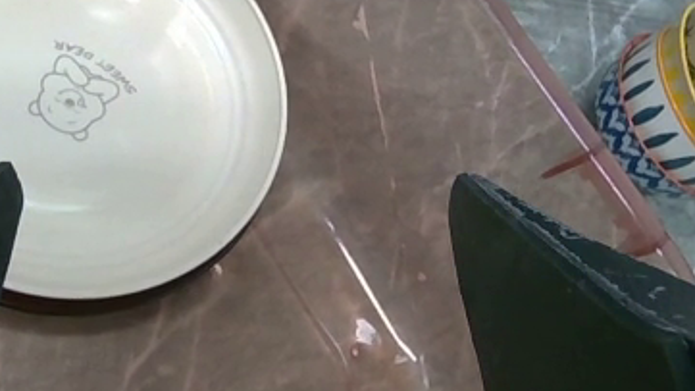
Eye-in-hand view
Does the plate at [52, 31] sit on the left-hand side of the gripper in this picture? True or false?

true

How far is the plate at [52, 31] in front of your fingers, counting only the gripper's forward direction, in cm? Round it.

17 cm

